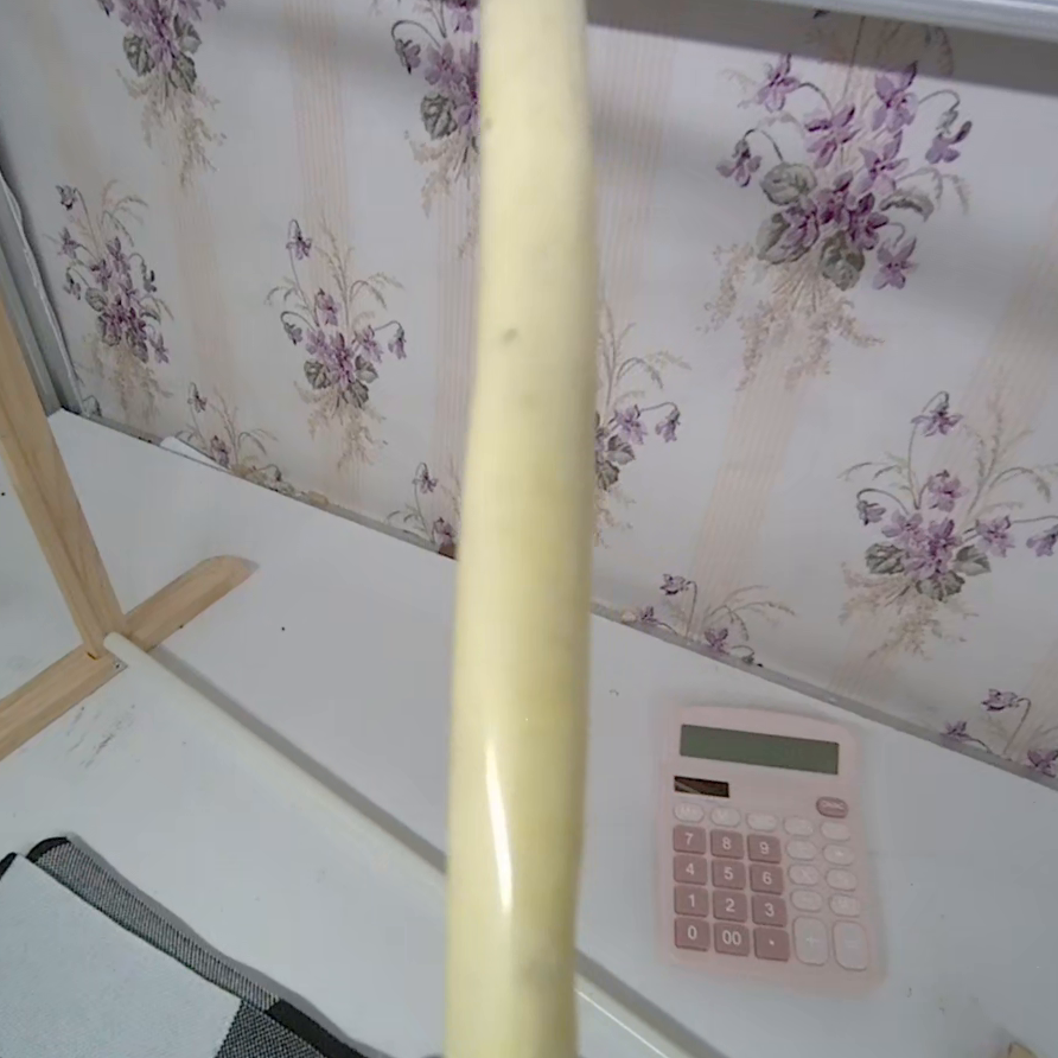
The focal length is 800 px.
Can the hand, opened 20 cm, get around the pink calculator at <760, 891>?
Yep

